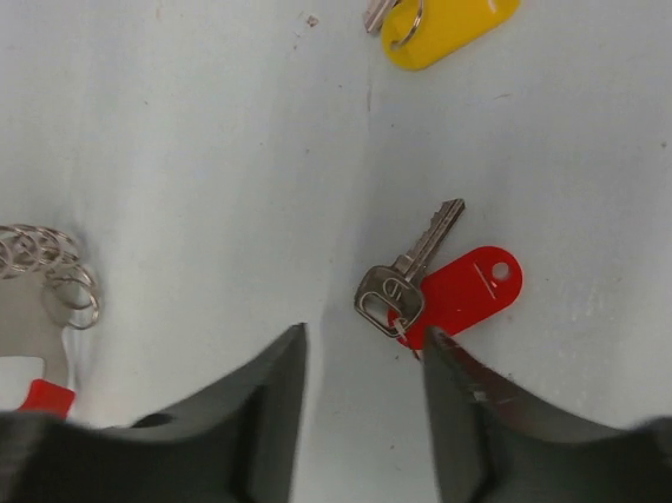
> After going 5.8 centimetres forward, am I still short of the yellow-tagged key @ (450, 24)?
Yep
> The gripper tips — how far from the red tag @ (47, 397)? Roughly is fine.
That's about 14 centimetres.
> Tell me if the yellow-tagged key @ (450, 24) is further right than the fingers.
Yep
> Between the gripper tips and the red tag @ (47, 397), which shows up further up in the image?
The gripper tips are further up in the image.
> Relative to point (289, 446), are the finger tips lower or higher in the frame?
The finger tips are higher in the frame.
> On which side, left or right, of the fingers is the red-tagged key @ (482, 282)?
Should be right.
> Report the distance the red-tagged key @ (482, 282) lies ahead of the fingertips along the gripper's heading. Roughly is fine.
2 centimetres along the approach axis.
